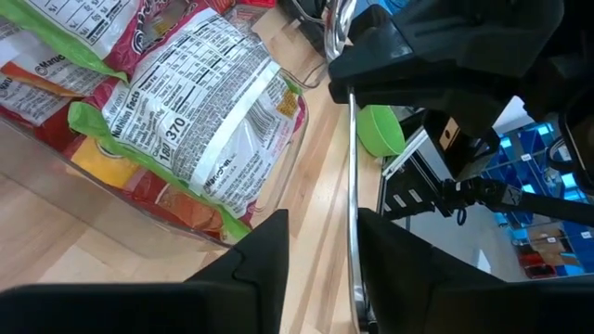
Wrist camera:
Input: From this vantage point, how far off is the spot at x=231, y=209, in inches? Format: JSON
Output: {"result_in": 6.9}
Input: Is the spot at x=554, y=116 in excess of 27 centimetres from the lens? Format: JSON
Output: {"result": false}
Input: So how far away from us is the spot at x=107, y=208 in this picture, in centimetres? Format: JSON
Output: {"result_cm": 22.5}
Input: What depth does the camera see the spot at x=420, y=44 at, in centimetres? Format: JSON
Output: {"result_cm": 12.5}
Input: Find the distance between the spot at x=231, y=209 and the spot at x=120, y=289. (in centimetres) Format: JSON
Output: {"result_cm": 14.1}
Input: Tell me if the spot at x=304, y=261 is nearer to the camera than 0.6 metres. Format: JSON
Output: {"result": true}
